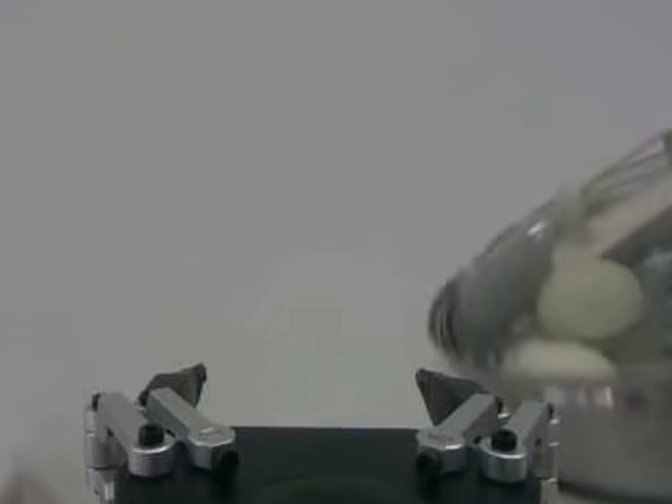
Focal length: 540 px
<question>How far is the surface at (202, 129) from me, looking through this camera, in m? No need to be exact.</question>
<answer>Roughly 0.50m</answer>
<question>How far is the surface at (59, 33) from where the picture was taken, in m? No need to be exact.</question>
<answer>Roughly 0.47m</answer>
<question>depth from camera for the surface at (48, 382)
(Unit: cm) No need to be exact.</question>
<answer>Roughly 53cm</answer>
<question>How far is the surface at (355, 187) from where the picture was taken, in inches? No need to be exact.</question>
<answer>Roughly 20in</answer>
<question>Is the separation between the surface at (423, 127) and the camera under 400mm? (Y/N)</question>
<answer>N</answer>
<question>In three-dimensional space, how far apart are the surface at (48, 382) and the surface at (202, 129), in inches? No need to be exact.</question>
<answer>Roughly 12in</answer>
